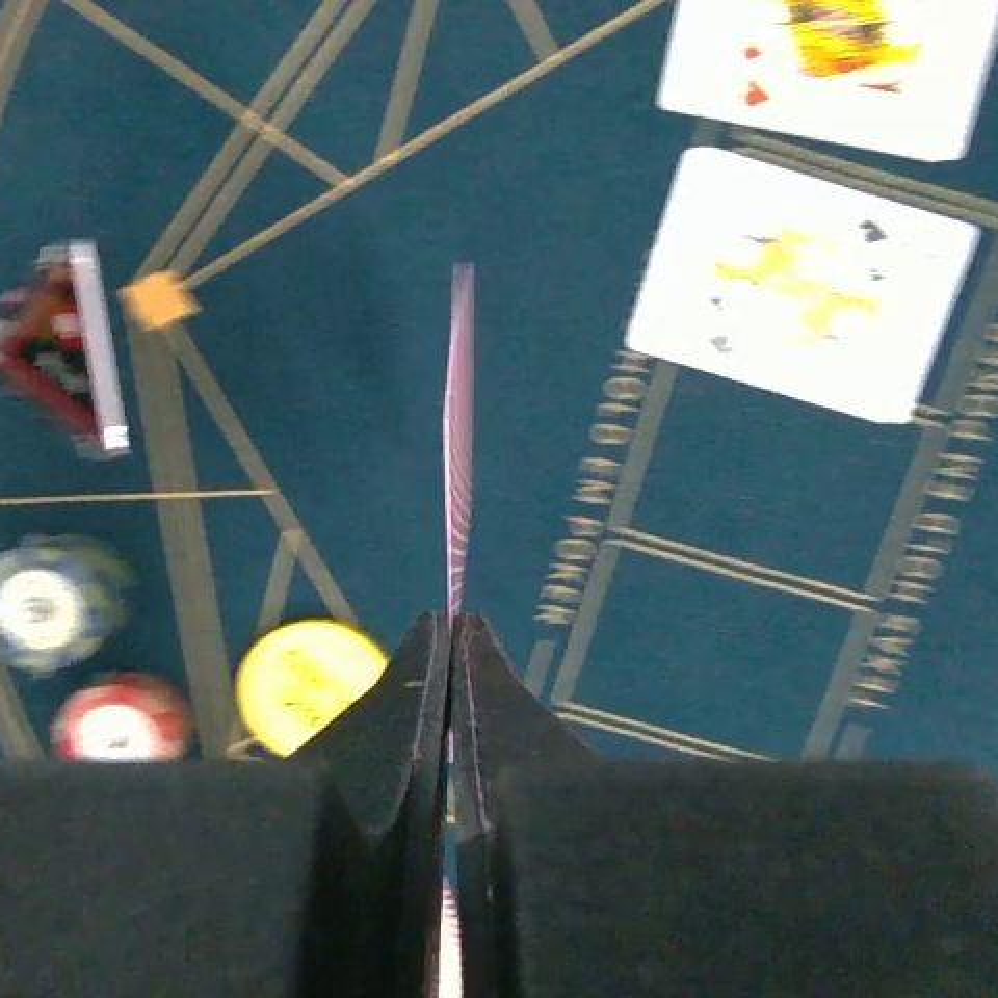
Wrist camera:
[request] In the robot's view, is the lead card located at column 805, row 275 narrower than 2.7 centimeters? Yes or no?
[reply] No.
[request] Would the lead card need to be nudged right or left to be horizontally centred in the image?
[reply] Left.
